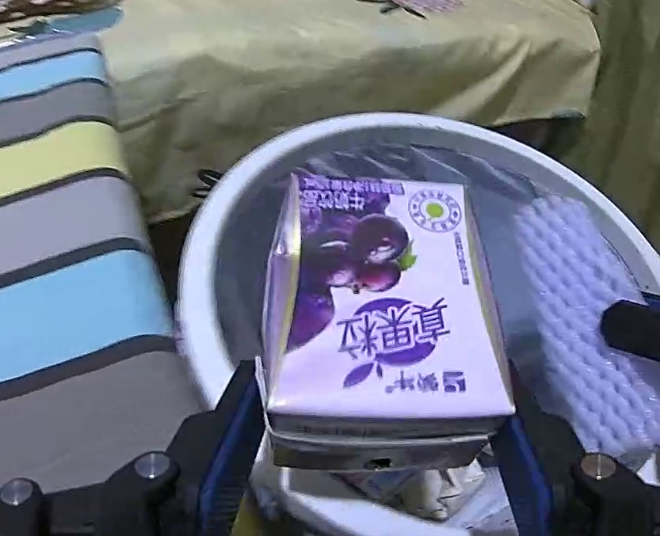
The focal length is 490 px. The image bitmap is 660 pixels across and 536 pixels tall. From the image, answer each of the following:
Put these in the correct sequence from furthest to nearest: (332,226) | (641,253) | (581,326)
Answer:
1. (641,253)
2. (581,326)
3. (332,226)

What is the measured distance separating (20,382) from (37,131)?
0.518 ft

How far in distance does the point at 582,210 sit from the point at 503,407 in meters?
0.136

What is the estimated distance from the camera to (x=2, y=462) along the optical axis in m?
0.128

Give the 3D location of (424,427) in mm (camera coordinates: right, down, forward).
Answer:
(18, 31, 91)

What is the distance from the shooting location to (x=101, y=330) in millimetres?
168

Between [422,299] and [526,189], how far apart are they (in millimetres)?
211

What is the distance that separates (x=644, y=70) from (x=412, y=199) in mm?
864

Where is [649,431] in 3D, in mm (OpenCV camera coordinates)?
(116, 62, 145)

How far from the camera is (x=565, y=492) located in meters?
0.070

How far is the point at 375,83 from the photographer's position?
57.8 centimetres

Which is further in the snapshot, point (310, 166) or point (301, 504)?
point (310, 166)

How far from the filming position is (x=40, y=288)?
174 millimetres

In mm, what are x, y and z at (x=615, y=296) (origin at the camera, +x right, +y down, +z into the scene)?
(111, 12, 168)

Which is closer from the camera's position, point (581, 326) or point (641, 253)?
point (581, 326)

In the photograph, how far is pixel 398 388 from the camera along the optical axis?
0.299 ft

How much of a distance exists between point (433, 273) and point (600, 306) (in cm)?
10.1

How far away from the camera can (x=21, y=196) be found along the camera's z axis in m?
0.204

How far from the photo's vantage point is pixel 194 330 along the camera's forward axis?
0.547 feet

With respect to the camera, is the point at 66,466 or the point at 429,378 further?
the point at 66,466

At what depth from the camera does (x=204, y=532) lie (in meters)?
0.070

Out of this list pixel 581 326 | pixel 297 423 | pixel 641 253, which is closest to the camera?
pixel 297 423

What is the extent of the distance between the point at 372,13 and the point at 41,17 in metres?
0.451
